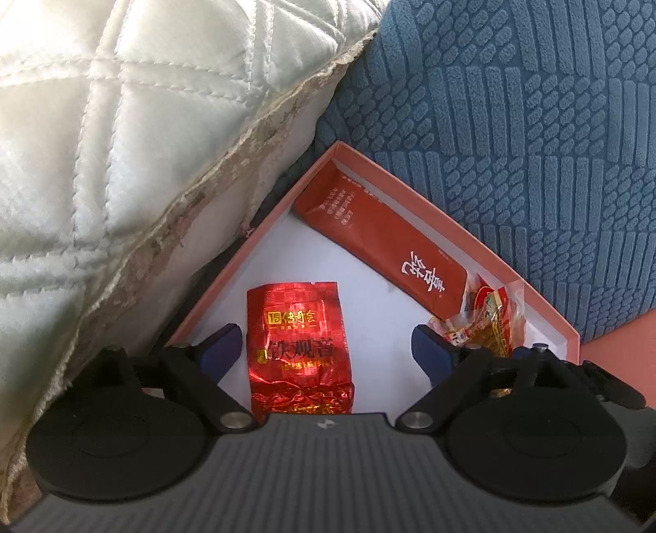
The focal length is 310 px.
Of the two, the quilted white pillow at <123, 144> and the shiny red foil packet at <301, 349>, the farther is the shiny red foil packet.
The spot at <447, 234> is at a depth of 23.5 centimeters.
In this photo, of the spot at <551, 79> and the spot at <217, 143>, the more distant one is the spot at <551, 79>.
